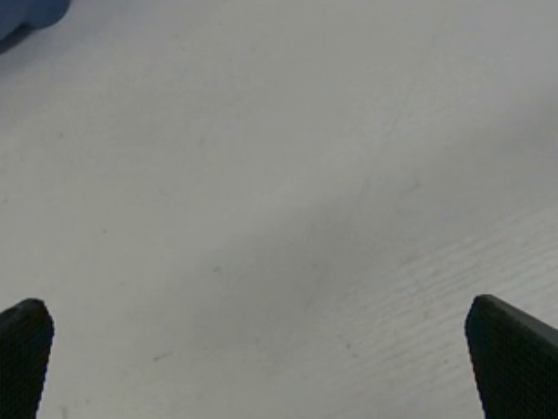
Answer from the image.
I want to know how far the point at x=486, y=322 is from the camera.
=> approximately 14 cm
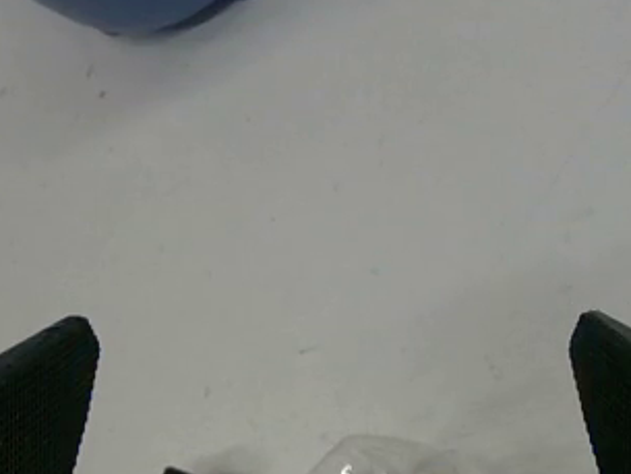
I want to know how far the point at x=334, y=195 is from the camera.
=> approximately 43 cm
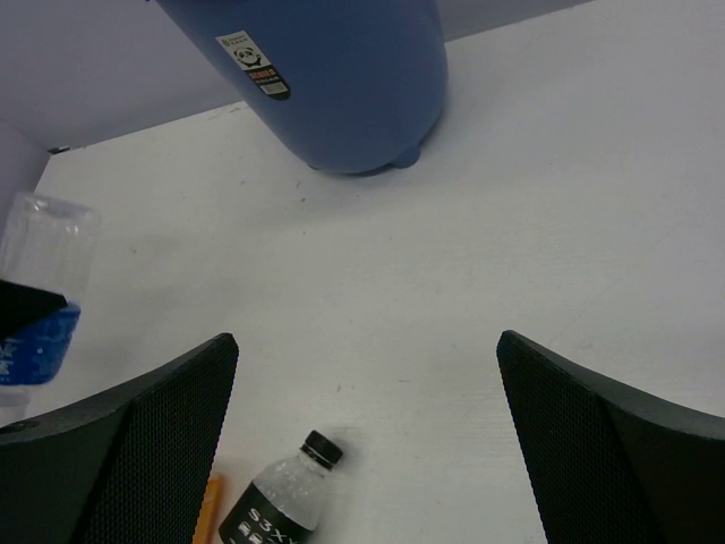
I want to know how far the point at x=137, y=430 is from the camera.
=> approximately 8 cm
